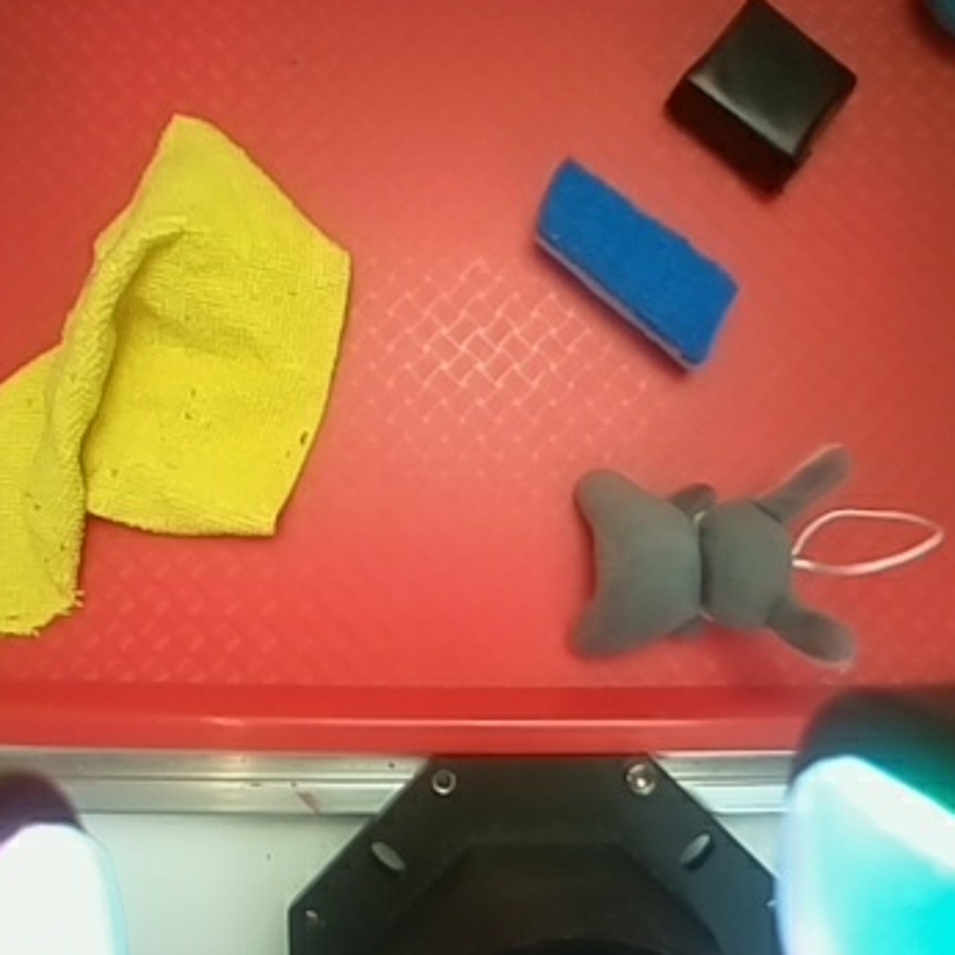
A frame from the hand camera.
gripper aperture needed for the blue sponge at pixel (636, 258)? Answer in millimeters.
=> 31 mm wide.
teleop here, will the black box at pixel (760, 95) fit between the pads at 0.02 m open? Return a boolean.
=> false
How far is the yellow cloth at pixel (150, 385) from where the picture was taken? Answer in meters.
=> I'd estimate 0.291 m.
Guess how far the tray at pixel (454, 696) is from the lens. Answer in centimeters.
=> 28.7 cm.
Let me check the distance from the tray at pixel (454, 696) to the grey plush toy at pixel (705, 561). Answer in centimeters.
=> 8.8 cm
